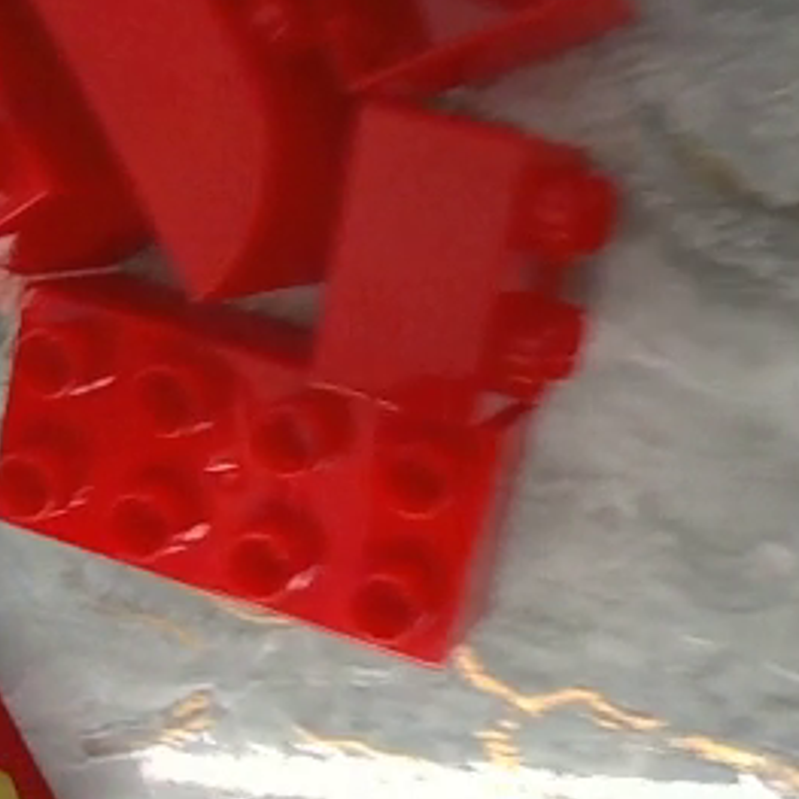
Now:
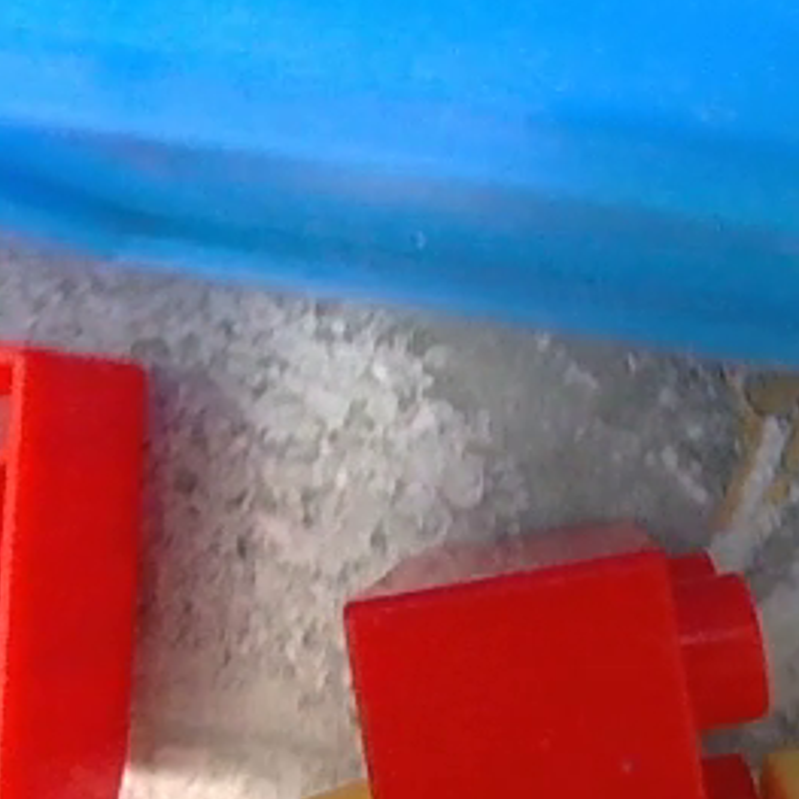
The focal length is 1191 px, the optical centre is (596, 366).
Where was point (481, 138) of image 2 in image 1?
out of view
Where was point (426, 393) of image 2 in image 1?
out of view
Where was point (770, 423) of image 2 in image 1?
out of view
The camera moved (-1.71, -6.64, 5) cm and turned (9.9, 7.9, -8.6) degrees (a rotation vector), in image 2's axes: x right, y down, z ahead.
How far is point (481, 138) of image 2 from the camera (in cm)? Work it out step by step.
In image 1: out of view, so can't triangulate
Depth by eye ≈ 4.8 cm
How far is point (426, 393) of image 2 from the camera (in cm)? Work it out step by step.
In image 1: out of view, so can't triangulate
Depth by eye ≈ 10.3 cm
